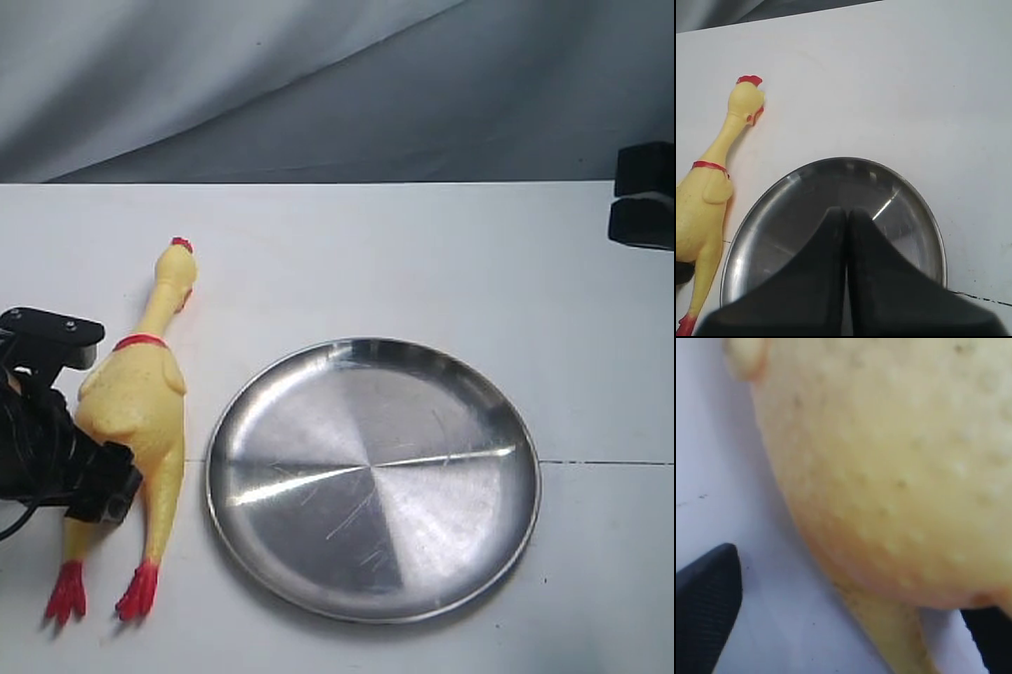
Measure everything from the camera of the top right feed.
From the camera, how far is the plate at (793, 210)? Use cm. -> 44.4
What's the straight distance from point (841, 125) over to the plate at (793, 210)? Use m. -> 0.135
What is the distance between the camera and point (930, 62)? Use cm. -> 46.9
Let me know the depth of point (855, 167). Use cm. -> 42.7
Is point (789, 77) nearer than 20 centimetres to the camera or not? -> No
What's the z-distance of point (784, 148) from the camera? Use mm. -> 506
